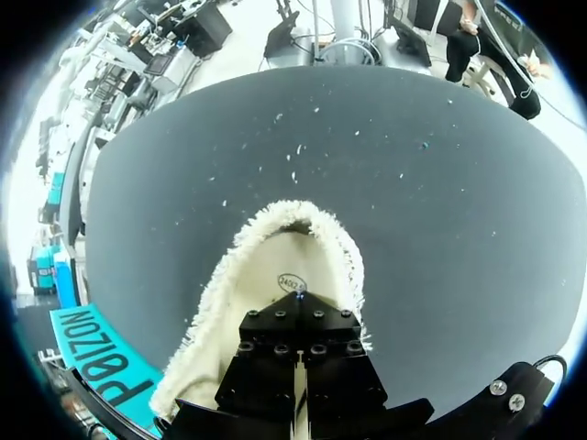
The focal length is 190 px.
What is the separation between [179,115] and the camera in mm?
165

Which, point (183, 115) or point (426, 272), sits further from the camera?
point (183, 115)

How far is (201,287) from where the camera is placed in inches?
5.63

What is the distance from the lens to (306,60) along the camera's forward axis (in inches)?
5.33

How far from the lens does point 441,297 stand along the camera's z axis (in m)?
0.104

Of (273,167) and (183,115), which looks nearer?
(273,167)

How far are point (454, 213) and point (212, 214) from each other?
7.20 inches

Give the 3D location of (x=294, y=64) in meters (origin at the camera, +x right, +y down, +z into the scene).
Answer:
(-0.004, -0.154, 0.139)

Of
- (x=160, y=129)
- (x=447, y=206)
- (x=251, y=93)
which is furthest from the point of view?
(x=160, y=129)

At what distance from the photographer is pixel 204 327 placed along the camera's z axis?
74 mm

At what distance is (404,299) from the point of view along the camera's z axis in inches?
4.35

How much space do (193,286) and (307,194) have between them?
12.4cm

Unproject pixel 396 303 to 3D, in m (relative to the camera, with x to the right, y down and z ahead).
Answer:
(0.066, 0.053, 0.112)

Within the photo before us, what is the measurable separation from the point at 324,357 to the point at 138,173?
26.5cm

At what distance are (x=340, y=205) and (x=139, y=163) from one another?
0.246 meters

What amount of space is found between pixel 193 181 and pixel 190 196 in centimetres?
1.4

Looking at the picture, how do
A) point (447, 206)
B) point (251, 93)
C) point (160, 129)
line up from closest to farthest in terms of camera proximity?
point (447, 206), point (251, 93), point (160, 129)

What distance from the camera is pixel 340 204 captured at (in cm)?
12.3

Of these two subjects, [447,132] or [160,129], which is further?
[160,129]

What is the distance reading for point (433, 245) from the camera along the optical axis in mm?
108

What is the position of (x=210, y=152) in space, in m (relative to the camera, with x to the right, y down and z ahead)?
(-0.077, -0.063, 0.148)

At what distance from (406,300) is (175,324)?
20.9 cm

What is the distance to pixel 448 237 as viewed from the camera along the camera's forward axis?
0.346 ft
